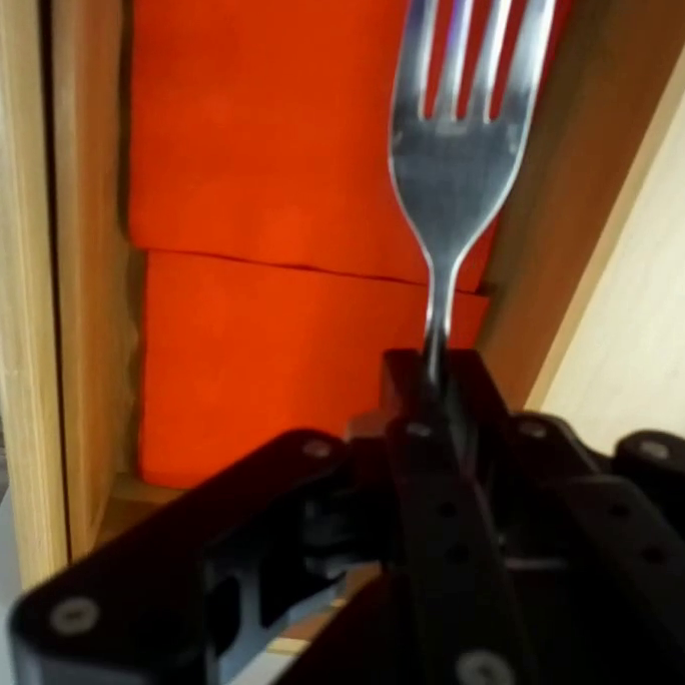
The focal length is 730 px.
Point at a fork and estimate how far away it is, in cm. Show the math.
Location: (456, 150)
Edges: (388, 157), (512, 181)
Size in pixels = √((512 − 388)² + (181 − 157)²) = 126 px
True size ≈ 2.6 cm
Depth = focal length × true size / size in pixels = 730 × 2.6 / 126 = 15.1 cm
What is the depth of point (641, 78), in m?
0.188
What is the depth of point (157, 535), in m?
0.098
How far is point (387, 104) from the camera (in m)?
0.235
